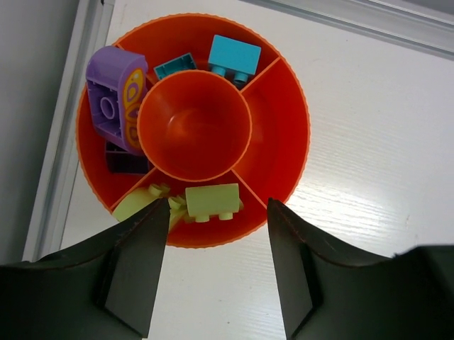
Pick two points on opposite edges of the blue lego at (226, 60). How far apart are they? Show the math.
True span ≈ 3.2 cm
Edge pixels: (209, 55), (256, 69)
Span in the image = sqrt((256 - 209)^2 + (69 - 55)^2) = 49 px
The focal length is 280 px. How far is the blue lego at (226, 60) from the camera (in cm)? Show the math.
Distance from the camera = focal length * true span / span in the image = 280 * 3.2 / 49 = 18.3 cm
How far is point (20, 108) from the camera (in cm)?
27.3
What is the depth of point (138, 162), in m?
0.203
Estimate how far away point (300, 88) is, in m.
0.180
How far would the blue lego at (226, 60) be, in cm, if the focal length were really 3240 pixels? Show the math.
Distance from the camera = focal length * true span / span in the image = 3240 * 3.2 / 49 = 211.6 cm
